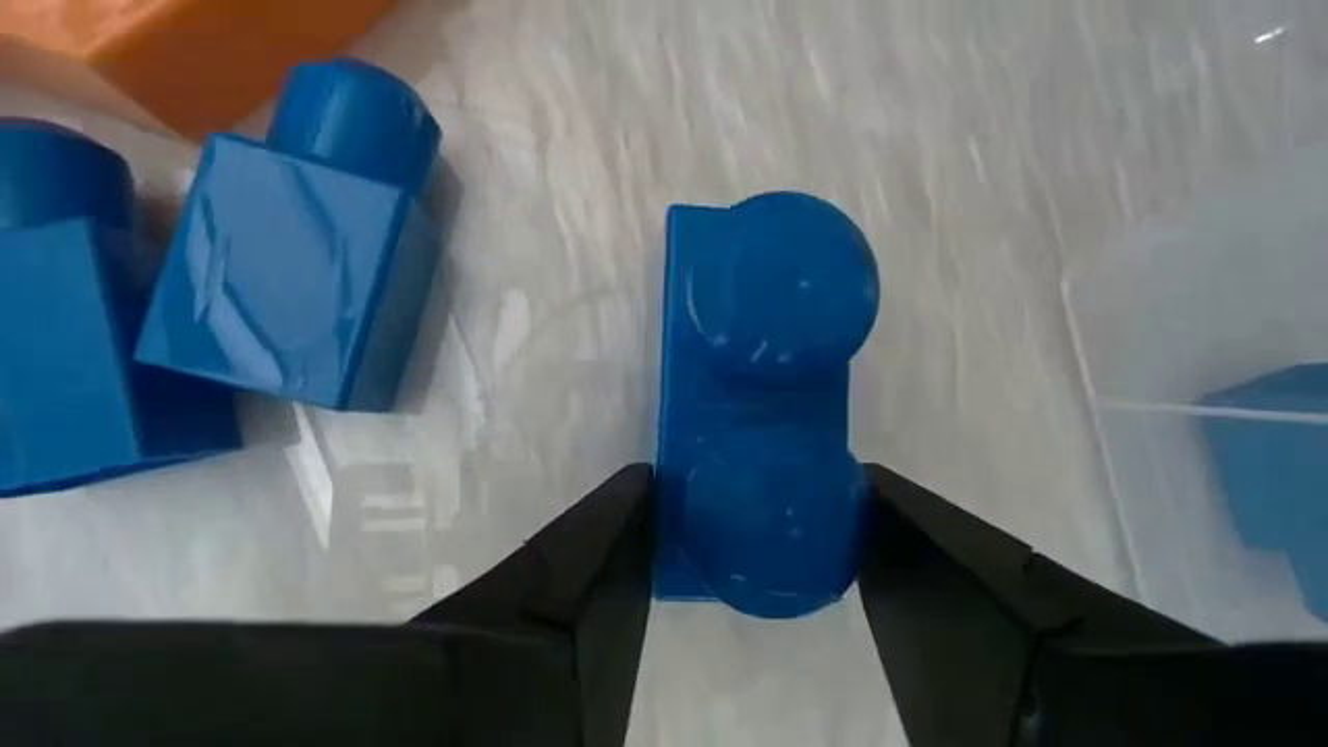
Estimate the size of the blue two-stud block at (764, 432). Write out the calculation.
True size ≈ 5.4 cm
Opposite edges: (755, 615), (776, 194)
Size in the image = √((776 - 755)² + (615 - 194)²) = 422 px
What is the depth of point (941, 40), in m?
0.16
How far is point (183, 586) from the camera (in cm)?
12.7
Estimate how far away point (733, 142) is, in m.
0.15
